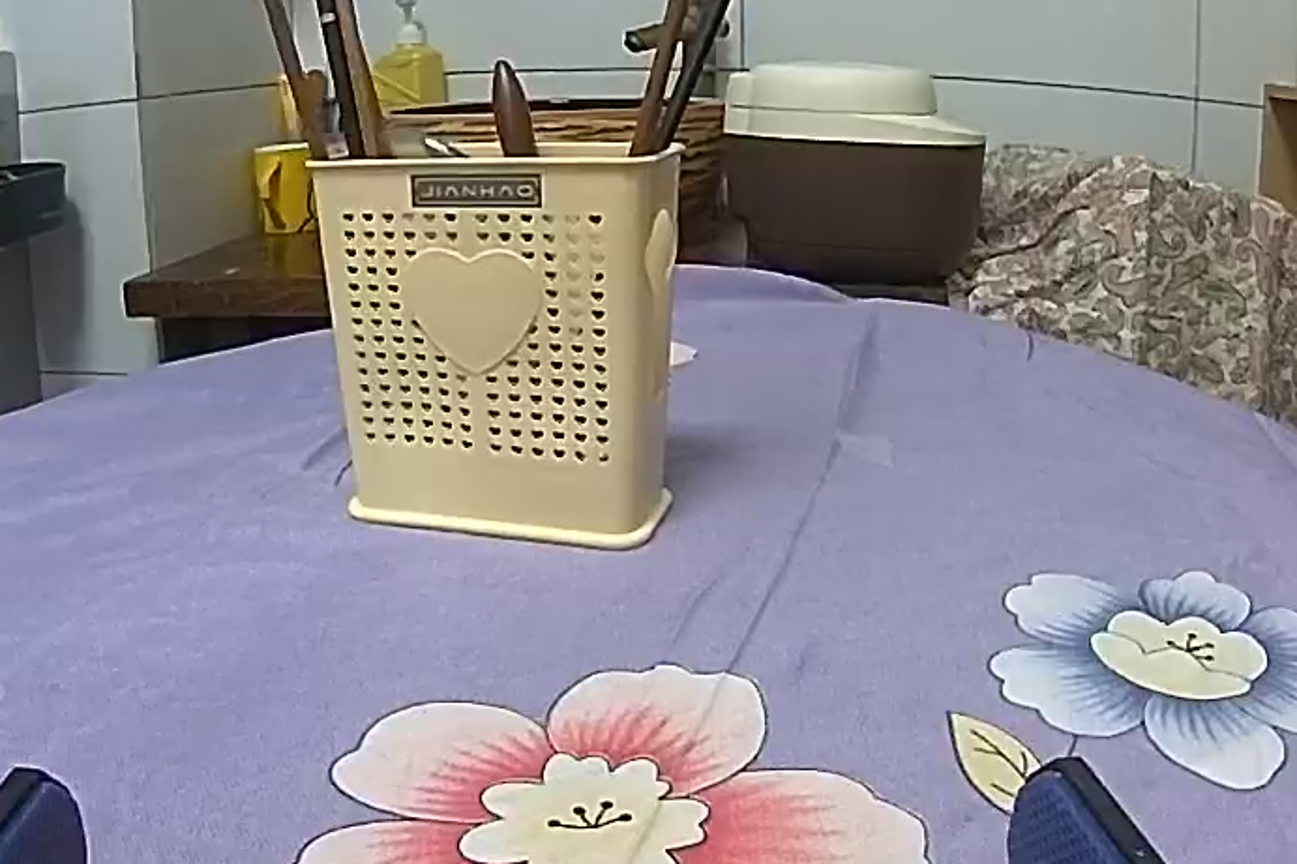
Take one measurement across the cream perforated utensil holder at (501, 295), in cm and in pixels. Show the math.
True size ~ 13.4 cm
Edge pixels: (336, 335), (667, 346)
Apparent size = sqrt((667 - 336)**2 + (346 - 335)**2) = 331 px
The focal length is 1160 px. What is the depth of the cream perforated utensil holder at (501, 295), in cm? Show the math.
Depth = focal length * true size / apparent size = 1160 * 13.4 / 331 = 47.0 cm
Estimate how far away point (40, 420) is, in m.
0.61
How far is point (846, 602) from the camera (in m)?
0.41
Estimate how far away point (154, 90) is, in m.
1.13
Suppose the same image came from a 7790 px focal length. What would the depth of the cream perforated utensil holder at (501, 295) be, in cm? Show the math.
Depth = focal length * true size / apparent size = 7790 * 13.4 / 331 = 315.4 cm
